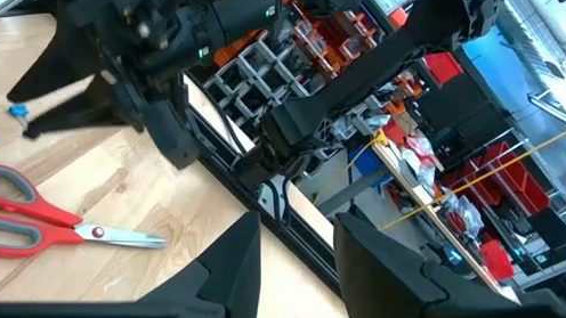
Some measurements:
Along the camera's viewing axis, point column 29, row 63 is 0.394m out.
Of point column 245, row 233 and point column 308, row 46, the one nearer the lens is point column 245, row 233.
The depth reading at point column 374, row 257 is 0.076m.
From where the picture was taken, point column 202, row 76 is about 2.438m away.
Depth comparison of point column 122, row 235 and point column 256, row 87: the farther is point column 256, row 87.
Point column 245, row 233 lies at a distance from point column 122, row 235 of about 0.312m.
